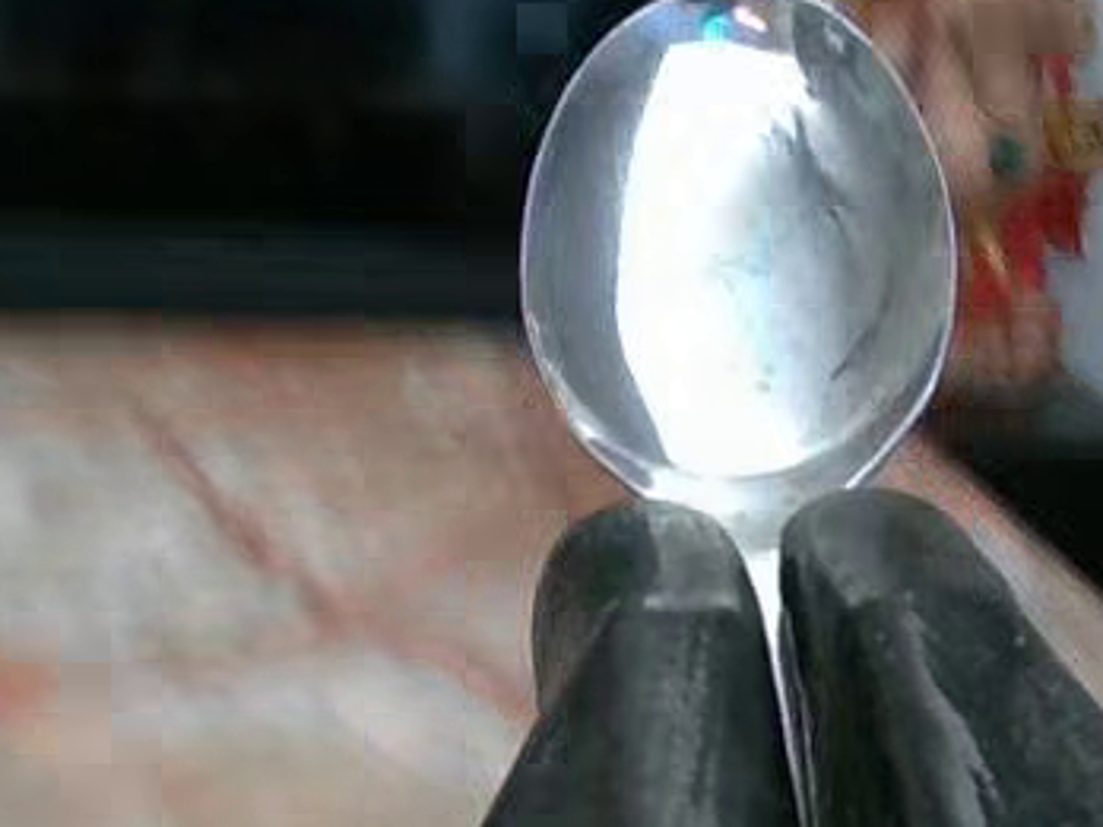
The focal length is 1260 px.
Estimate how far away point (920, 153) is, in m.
0.120
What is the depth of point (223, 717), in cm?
39.0
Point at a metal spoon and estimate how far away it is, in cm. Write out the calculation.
Pixel: (736, 236)
Opposite edges: (615, 473), (865, 39)
Apparent span = sqrt((865 - 615)**2 + (473 - 39)**2) = 501 px
Actual span ~ 4.9 cm
Distance = focal length * actual span / apparent span = 1260 * 4.9 / 501 = 12.3 cm
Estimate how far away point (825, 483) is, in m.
0.114
